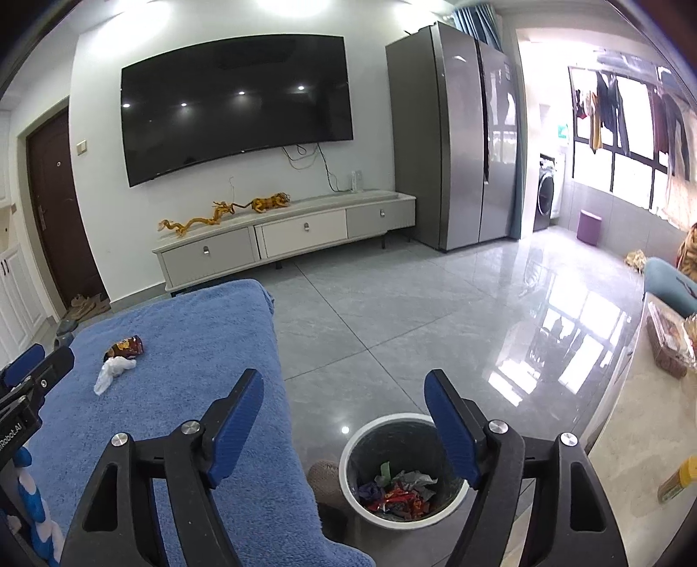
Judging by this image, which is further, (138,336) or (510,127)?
(510,127)

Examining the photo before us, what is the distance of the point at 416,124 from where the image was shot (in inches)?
62.81

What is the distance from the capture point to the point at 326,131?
1596 mm

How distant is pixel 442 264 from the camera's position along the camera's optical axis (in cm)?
174.7

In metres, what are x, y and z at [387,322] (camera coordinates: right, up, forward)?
(0.202, -0.089, 1.241)

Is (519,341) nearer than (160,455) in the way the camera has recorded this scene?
No

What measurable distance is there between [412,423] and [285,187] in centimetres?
171.7

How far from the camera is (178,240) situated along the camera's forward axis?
134.7 cm

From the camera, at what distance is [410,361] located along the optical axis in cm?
101.5

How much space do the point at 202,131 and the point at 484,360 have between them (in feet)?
6.464

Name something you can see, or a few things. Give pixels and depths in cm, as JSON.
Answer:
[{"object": "blue plush-covered table", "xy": [183, 380], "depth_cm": 35.7}]

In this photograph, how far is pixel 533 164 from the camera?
5.837 ft

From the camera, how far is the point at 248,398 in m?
0.098

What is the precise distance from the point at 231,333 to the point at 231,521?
327mm

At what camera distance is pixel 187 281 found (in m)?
1.461

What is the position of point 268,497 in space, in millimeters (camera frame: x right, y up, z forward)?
(-77, -198, 213)

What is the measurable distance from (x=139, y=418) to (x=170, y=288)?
4.583 ft

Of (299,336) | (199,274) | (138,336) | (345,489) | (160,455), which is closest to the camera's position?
(160,455)
